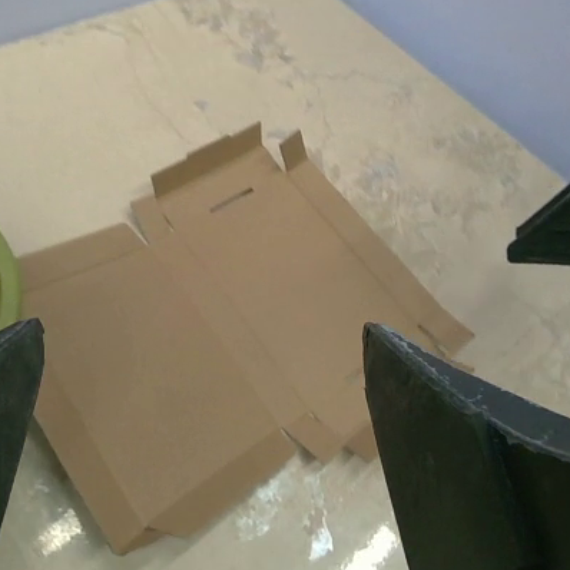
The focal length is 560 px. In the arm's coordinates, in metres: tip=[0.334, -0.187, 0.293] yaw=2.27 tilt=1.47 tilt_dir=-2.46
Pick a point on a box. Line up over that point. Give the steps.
Box: pixel (204, 340)
Going straight down, the gripper lands at: (128, 514)
Offset right in the picture ≈ 0.051 m
Offset up in the picture ≈ 0.138 m
Picture right, in the arm's axes = (cos(yaw), sin(yaw)) = (cos(2.27), sin(2.27)) = (-0.644, 0.765)
Picture up, in the arm's axes = (-sin(yaw), cos(yaw)) = (-0.765, -0.644)
Move = offset right · picture right + offset up · picture up = 0.051 · (-0.644, 0.765) + 0.138 · (-0.765, -0.644) = (-0.138, -0.050) m
Target = tip + move = (0.334, -0.187) + (-0.138, -0.050) = (0.196, -0.237) m
Length of the move = √((-0.138)² + (-0.050)²) = 0.147 m
Lined up already (within 0.02 m)? 0.147 ≥ 0.02, so no
